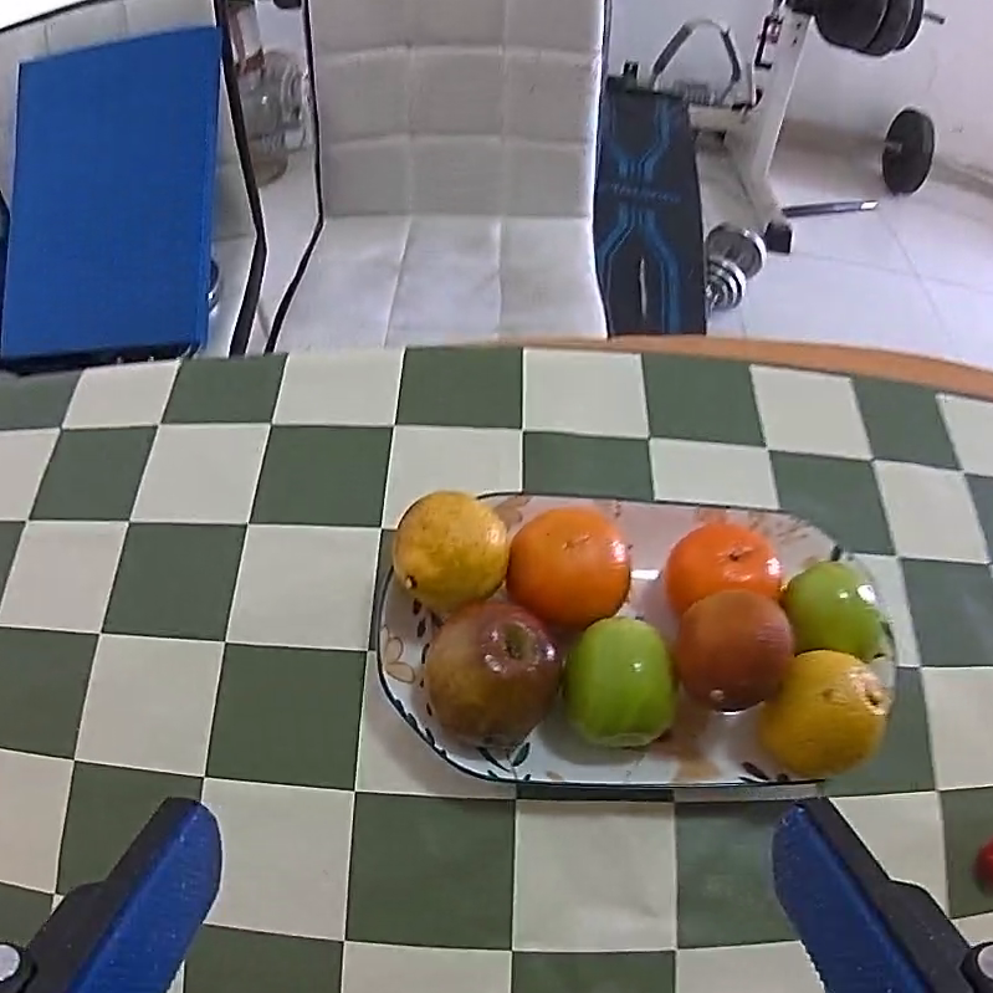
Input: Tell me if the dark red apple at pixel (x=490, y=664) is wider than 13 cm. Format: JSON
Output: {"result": false}
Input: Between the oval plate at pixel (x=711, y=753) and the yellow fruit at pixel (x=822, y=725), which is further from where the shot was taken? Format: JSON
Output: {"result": "oval plate"}
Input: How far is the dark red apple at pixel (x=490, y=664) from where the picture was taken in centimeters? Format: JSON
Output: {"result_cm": 33.1}
